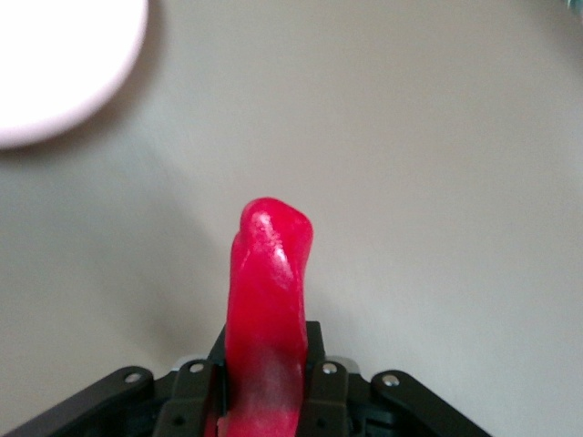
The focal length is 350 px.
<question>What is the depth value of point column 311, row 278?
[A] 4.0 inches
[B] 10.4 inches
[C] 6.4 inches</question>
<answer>B</answer>
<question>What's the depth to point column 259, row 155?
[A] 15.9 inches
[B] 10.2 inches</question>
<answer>B</answer>
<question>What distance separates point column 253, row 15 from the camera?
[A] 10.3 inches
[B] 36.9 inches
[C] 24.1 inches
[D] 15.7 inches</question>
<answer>A</answer>
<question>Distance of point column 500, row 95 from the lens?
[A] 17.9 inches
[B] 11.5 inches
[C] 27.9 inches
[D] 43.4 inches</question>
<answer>B</answer>
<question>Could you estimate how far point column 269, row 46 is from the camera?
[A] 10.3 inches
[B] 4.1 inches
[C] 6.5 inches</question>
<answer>A</answer>
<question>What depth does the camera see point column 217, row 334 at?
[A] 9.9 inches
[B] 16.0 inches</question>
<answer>A</answer>
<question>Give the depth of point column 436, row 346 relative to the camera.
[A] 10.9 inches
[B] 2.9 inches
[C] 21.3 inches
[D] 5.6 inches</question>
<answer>A</answer>
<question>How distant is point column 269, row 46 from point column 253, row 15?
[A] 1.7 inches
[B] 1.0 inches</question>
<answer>B</answer>
